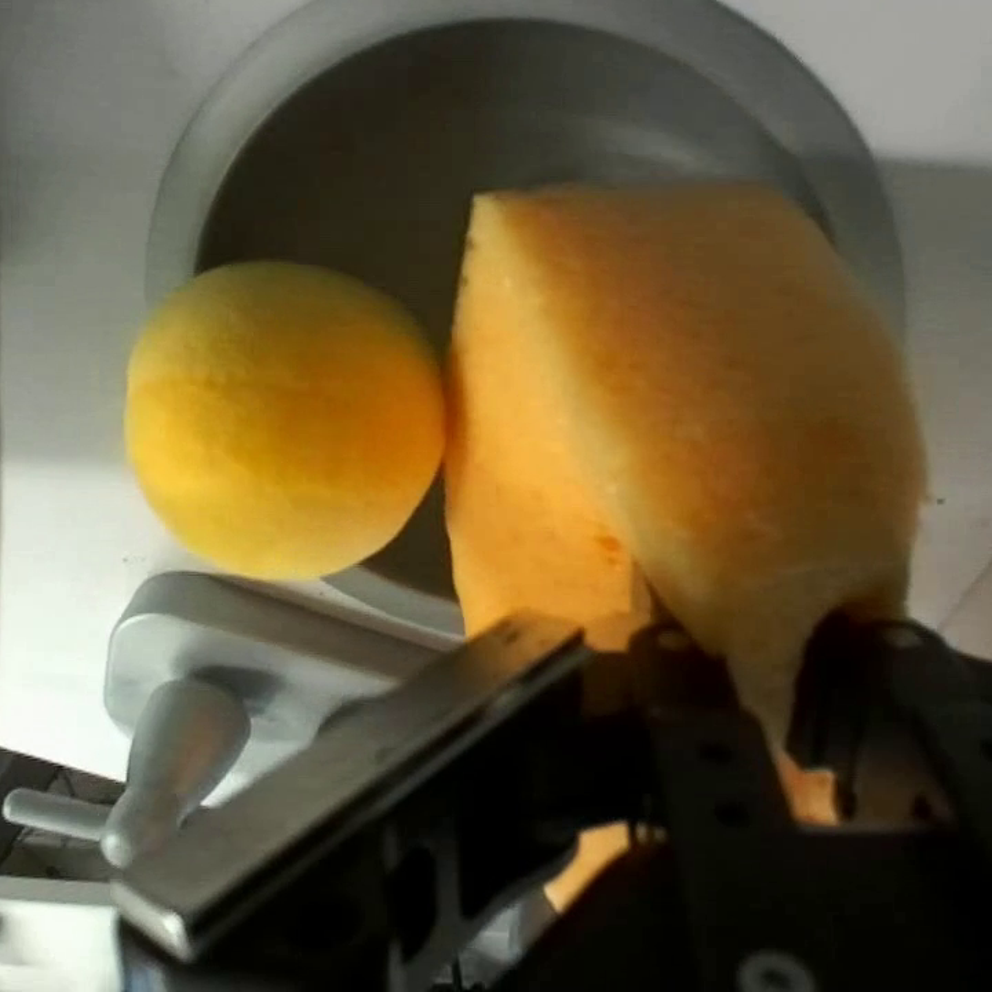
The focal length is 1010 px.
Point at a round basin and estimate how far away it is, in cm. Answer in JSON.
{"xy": [408, 105], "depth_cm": 19.8}
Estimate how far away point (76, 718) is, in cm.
30.7
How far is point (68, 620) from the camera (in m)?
0.286
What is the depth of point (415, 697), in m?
0.119
